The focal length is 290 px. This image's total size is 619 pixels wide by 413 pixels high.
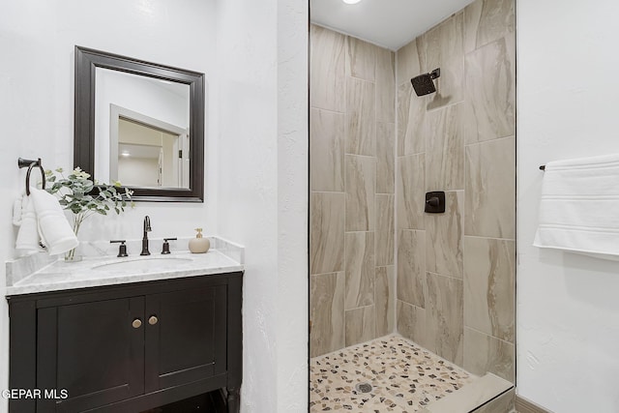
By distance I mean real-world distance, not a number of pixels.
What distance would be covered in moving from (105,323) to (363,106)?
2.05 metres

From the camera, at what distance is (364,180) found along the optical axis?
7.45ft

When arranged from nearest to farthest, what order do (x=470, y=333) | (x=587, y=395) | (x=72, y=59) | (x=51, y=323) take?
(x=51, y=323) → (x=587, y=395) → (x=72, y=59) → (x=470, y=333)

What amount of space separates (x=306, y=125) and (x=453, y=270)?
5.03ft

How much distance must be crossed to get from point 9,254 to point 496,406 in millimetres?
2253

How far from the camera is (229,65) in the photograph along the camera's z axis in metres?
1.65

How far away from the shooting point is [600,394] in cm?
127

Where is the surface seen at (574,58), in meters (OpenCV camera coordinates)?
(1.21, -0.68, 1.35)

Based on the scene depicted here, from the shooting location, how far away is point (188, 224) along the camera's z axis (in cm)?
186

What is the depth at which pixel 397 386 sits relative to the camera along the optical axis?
1741 millimetres

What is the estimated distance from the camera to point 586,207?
1243 millimetres

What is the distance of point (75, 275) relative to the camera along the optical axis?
1190 mm

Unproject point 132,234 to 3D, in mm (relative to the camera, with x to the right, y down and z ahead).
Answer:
(-1030, 163, 1704)

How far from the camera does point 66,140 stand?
5.06 ft

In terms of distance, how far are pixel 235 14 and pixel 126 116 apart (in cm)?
84

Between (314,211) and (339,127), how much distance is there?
652 mm

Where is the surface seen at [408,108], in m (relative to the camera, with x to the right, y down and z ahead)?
(0.78, -0.77, 2.32)

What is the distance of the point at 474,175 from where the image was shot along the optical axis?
1.88 meters

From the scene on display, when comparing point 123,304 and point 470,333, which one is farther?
point 470,333

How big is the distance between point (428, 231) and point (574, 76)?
1187mm

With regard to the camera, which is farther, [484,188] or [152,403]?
[484,188]

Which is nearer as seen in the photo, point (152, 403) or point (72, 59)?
point (152, 403)

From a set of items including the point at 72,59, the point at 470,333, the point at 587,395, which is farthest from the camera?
the point at 470,333
